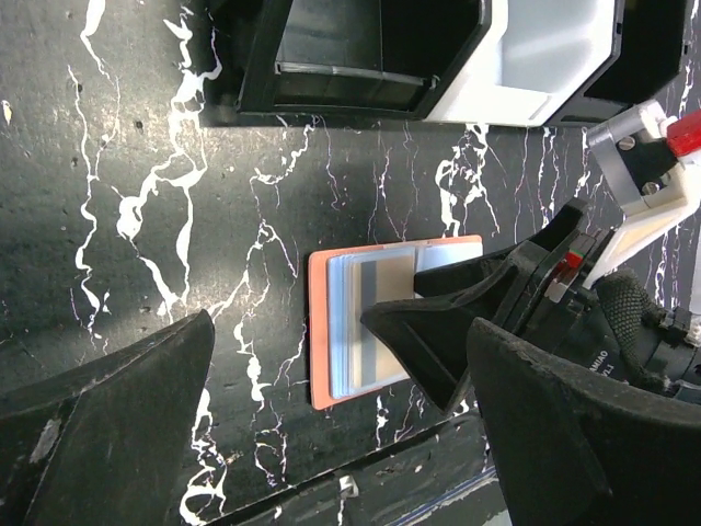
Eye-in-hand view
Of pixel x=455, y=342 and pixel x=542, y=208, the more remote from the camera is pixel x=542, y=208.
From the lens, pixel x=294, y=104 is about 21.0 centimeters away.
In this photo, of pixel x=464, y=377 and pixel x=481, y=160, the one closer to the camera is pixel x=464, y=377.
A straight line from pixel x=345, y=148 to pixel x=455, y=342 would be 13.5 centimeters long.
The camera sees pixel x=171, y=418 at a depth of 11.3 centimeters.
